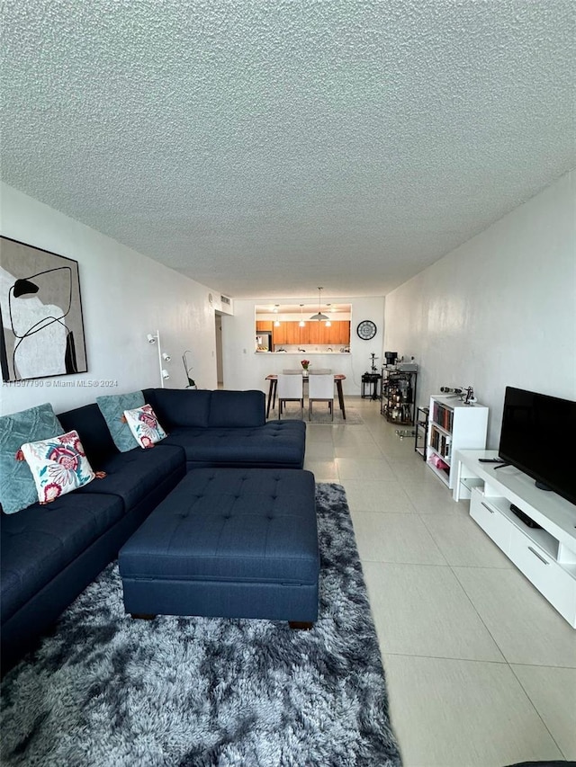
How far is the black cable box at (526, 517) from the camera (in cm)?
190.4
